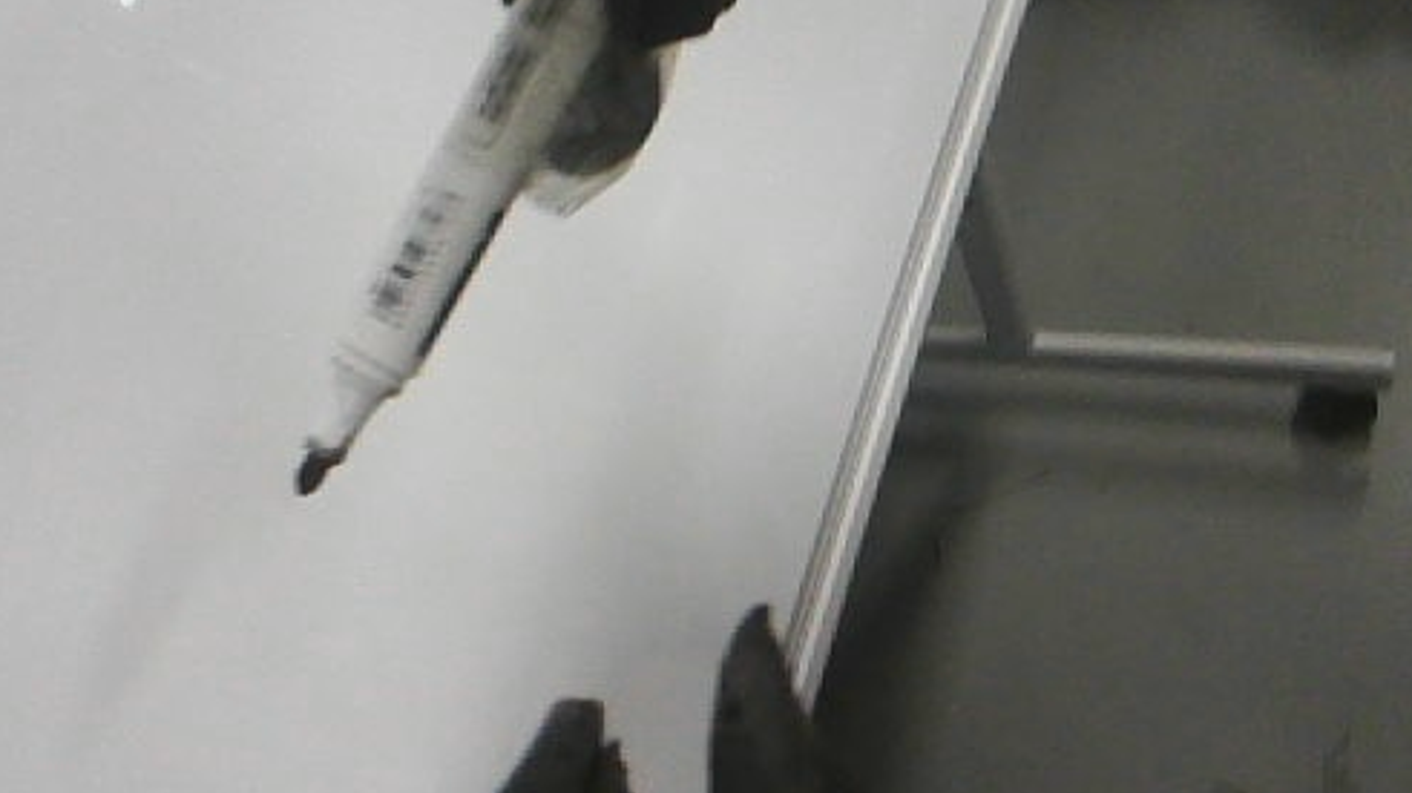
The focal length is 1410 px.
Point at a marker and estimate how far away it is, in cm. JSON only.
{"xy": [544, 50], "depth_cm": 21.9}
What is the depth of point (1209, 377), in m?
1.225
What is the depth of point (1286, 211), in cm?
132.8
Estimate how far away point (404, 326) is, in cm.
22.5
